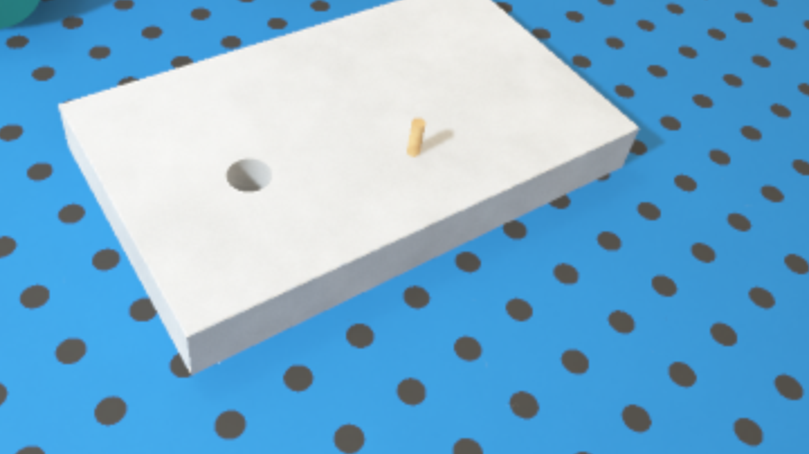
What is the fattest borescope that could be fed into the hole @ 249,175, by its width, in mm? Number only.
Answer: 17
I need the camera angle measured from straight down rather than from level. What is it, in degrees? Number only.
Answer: 40
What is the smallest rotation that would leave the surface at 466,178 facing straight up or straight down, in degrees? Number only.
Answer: 0
